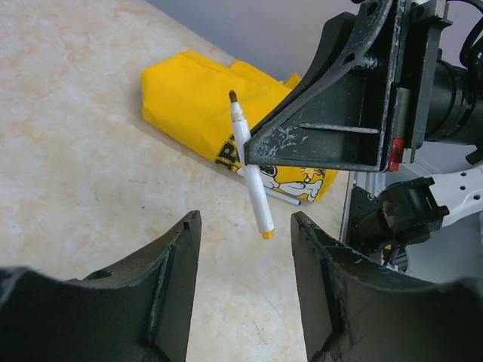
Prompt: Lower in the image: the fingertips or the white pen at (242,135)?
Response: the fingertips

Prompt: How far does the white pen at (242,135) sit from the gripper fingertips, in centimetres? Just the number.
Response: 4.5

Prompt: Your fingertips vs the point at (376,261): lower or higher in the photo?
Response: higher

